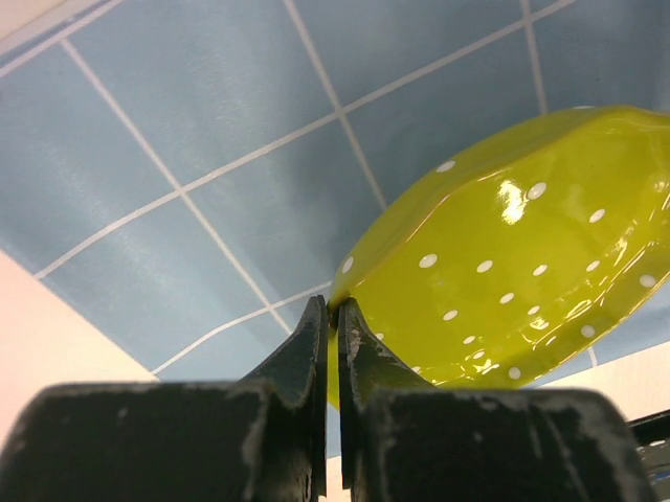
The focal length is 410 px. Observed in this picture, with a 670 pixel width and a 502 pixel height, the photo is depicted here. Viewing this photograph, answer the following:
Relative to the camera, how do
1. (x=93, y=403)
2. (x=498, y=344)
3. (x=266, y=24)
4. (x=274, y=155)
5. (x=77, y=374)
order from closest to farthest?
(x=93, y=403) → (x=266, y=24) → (x=274, y=155) → (x=498, y=344) → (x=77, y=374)

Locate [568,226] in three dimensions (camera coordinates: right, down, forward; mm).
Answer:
(100, -10, 179)

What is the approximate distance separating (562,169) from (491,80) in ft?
0.16

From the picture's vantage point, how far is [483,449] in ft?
0.10

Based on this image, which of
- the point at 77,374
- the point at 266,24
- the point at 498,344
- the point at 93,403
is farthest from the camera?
the point at 77,374

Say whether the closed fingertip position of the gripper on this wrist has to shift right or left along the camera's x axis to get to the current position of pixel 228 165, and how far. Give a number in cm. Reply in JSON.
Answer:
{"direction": "left", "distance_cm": 4.9}

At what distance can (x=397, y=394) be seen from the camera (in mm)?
33

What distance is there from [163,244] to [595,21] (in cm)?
21.6

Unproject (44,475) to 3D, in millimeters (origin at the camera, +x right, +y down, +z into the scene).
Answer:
(-22, 16, 30)

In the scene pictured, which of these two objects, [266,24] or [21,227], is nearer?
[266,24]

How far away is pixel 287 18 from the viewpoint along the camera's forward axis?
0.15 meters

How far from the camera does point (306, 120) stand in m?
0.18

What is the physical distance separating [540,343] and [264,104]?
180mm

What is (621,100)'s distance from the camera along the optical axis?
0.595 ft

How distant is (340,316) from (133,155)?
12.5 centimetres

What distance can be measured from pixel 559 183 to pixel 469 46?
0.07m

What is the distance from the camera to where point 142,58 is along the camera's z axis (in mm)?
158

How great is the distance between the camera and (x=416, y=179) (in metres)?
0.20

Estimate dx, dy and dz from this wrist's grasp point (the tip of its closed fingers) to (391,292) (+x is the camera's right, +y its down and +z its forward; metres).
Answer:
(0.022, -0.002, 0.014)

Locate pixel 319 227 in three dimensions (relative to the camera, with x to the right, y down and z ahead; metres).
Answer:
(-0.011, -0.011, 0.206)

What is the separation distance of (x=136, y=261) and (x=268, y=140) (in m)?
0.10

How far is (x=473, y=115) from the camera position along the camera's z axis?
180 mm

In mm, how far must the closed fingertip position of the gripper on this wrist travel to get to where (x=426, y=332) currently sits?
60

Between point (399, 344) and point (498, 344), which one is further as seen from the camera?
point (498, 344)

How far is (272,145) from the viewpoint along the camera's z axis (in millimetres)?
181

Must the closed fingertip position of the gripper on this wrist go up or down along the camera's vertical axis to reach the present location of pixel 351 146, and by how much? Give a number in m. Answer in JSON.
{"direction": "up", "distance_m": 0.066}

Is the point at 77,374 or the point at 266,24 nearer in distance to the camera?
the point at 266,24
